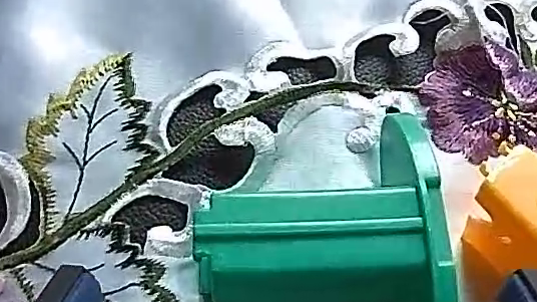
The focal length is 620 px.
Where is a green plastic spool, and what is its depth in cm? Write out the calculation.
Position in the image: (282, 251)
Endpoints: (201, 291), (451, 248)
Span in pixels = sqrt((451 - 201)**2 + (291 - 248)**2) = 254 px
Actual span ~ 5.8 cm
Distance = focal length * actual span / span in pixels = 620 * 5.8 / 254 = 14.2 cm
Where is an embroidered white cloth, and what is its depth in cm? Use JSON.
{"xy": [9, 78], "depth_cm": 18.6}
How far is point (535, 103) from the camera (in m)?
0.201
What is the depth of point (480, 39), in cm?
20.8
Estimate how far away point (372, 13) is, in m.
0.212
